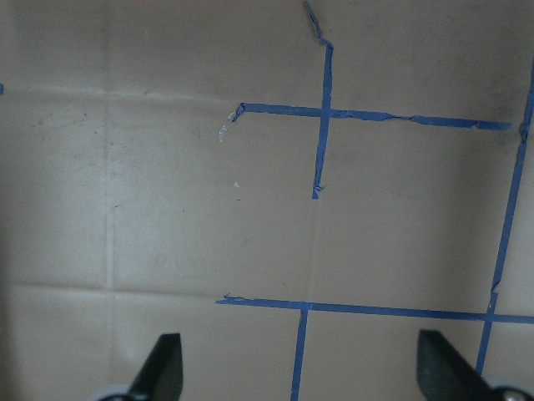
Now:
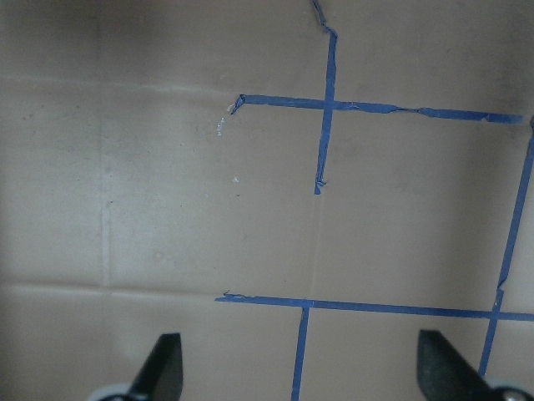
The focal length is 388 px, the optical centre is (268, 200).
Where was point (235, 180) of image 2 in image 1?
[236, 185]
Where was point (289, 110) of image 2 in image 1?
[288, 118]
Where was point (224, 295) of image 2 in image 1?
[225, 297]
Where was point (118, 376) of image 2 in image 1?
[120, 376]
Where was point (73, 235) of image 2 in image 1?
[79, 238]
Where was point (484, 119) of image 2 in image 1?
[474, 126]
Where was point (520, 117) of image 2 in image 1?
[509, 124]
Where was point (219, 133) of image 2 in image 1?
[220, 140]
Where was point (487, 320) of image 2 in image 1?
[482, 322]
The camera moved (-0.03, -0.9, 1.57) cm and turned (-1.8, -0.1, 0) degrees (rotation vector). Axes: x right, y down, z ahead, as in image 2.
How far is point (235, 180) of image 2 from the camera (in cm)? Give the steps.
Same point in image 1: (236, 185)
Lens distortion: small
With the camera's turn undone = (236, 185) rotated by (1.8, 0.1, 0) degrees = (237, 173)
Parallax in y = 173 - 180 = -7 px, too small to triangulate
Estimated depth: about 45.1 cm
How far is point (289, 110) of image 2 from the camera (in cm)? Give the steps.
Same point in image 1: (288, 118)
Lens distortion: small
With the camera's turn undone = (288, 118) rotated by (1.8, 0.1, 0) degrees = (289, 105)
Parallax in y = 105 - 110 = -5 px, too small to triangulate
Estimated depth: about 43.4 cm
